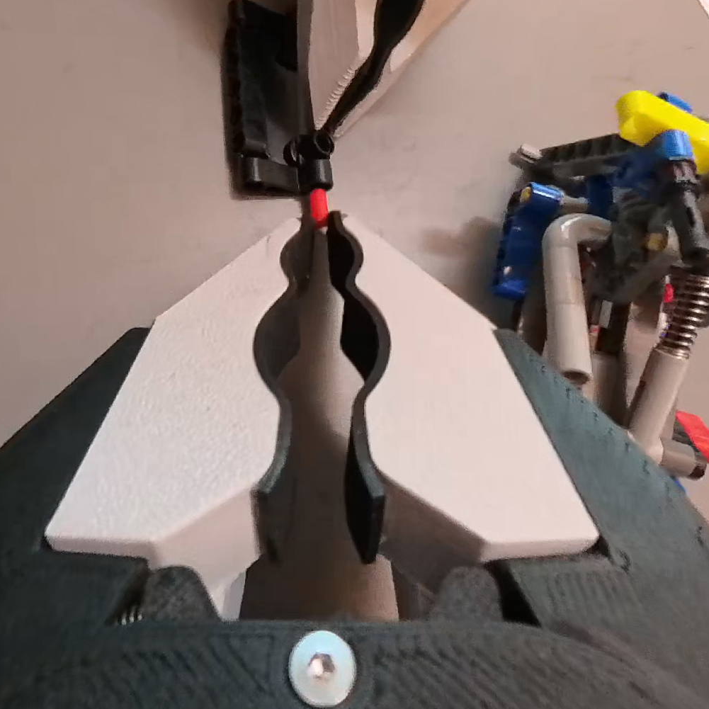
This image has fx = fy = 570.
For point (x=652, y=30) and point (x=692, y=550), how much farther from the camera is the first?
A. 0.269 m
B. 0.146 m
Answer: B. 0.146 m
Could you tell me how far apart point (x=493, y=456) and point (x=411, y=241) really are?
A. 0.053 m
B. 0.029 m
C. 0.099 m
Answer: C. 0.099 m
Which lies at a shorter distance from the camera: point (x=411, y=241) or point (x=375, y=535)?
A. point (x=375, y=535)
B. point (x=411, y=241)
Answer: A. point (x=375, y=535)
Which one is closer to the lens, point (x=395, y=117) or point (x=604, y=270), in this image?
A. point (x=395, y=117)
B. point (x=604, y=270)
Answer: B. point (x=604, y=270)
Check whether the distance from the camera to point (x=493, y=456) exceeds 0.1 m.
A. Yes
B. No
Answer: B. No
Let me check the distance from point (x=395, y=117) to point (x=652, y=30).
A. 0.046 m
B. 0.076 m
C. 0.127 m
Answer: C. 0.127 m
Calculate the distance from point (x=604, y=270) to point (x=692, y=550).
A. 0.060 m
B. 0.030 m
C. 0.084 m
D. 0.042 m
Answer: C. 0.084 m
